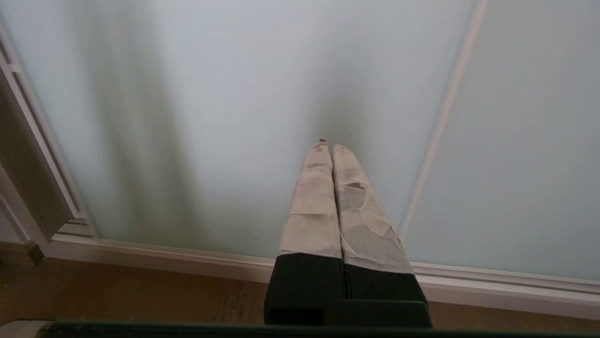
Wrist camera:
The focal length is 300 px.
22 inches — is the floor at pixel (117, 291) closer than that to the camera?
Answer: no
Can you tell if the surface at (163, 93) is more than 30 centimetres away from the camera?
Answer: yes
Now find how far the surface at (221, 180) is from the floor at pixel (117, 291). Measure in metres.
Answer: about 0.463 metres
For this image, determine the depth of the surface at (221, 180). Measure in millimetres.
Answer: about 702 millimetres
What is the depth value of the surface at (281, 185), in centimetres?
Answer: about 69.6 centimetres
